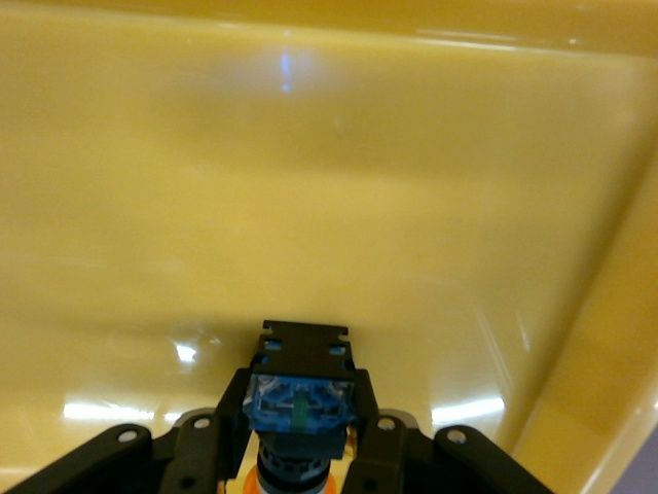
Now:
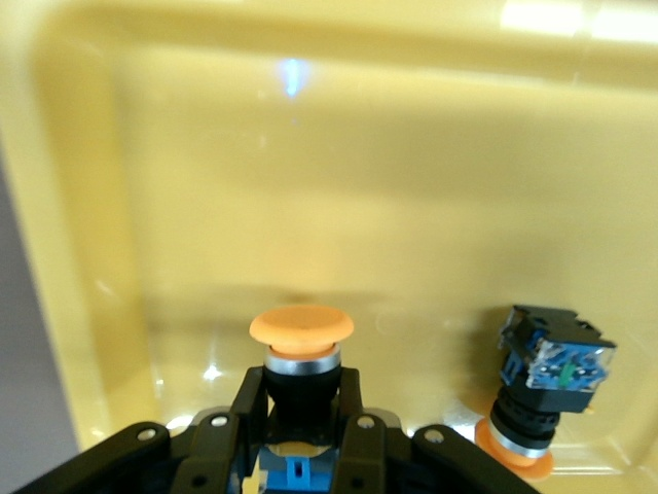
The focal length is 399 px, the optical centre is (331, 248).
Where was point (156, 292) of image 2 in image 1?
out of view
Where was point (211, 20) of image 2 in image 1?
out of view
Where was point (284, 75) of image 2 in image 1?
out of view
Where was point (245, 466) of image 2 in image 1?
on the gripper
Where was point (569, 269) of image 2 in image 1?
[325, 272]
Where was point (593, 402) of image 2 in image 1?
hidden
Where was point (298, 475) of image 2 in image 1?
out of view
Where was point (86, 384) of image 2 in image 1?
out of view
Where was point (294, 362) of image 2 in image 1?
out of view
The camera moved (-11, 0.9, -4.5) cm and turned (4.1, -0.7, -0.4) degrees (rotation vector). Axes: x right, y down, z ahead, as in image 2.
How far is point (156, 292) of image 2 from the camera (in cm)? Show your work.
In image 1: out of view, so can't triangulate
Depth by eye ≈ 17.5 cm
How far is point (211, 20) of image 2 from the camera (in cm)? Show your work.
In image 1: out of view, so can't triangulate
Depth by eye ≈ 12.6 cm
